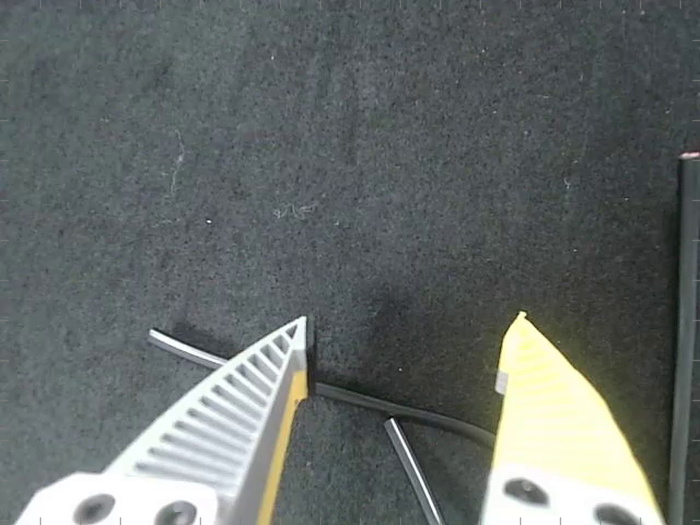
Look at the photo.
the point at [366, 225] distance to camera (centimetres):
15
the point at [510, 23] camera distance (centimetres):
15
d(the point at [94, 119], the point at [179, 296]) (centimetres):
6
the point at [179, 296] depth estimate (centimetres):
15
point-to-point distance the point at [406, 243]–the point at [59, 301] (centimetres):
11
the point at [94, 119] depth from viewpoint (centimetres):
16
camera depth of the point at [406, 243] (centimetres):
15
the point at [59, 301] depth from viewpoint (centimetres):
15
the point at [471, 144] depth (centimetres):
15
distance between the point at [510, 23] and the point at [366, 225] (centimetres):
8
